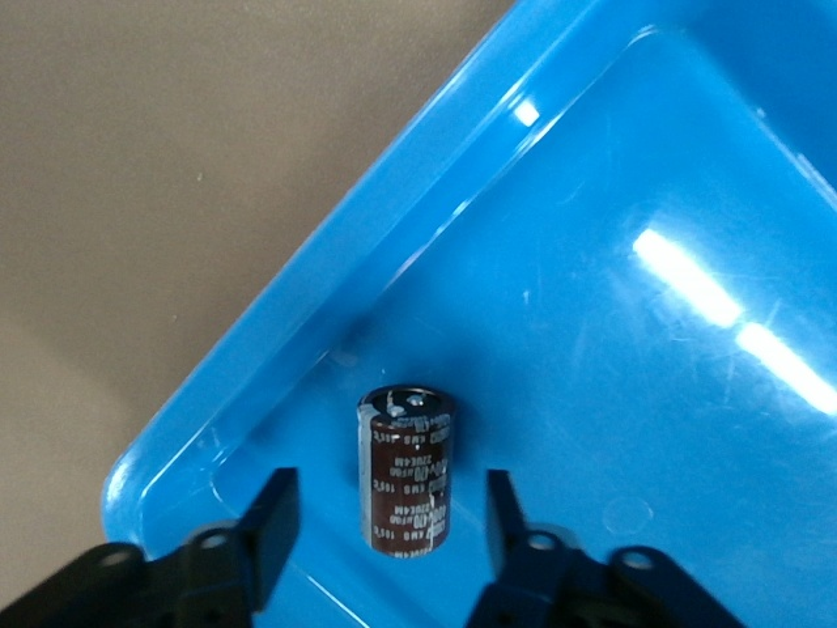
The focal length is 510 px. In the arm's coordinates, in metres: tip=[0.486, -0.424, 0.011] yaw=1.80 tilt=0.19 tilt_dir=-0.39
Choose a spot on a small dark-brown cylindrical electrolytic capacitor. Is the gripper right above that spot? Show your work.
Small dark-brown cylindrical electrolytic capacitor: at (406, 469)
Where the gripper would land: (390, 511)
Offset right in the image ~ 0.008 m
Offset up in the image ~ 0.025 m
Image right, in the arm's axes = (cos(yaw), sin(yaw)) = (cos(1.80), sin(1.80)) = (-0.227, 0.974)
Image up, in the arm's axes = (-sin(yaw), cos(yaw)) = (-0.974, -0.227)
Move = offset right * image right + offset up * image up = 0.008 * (-0.227, 0.974) + 0.025 * (-0.974, -0.227) = (-0.026, 0.002) m
Goal = tip + move = (0.486, -0.424) + (-0.026, 0.002) = (0.460, -0.422) m
Length of the move = sqrt((-0.026)**2 + 0.002**2) = 0.026 m
Lined up (within 0.02 m)? 0.026 >= 0.02, so no
